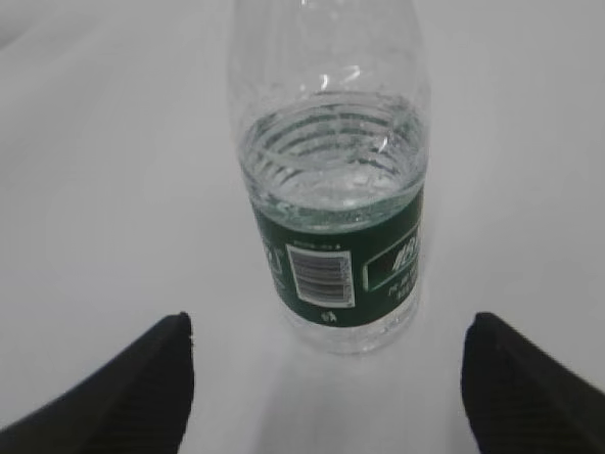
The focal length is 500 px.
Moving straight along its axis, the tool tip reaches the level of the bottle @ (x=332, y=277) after 2 inches.
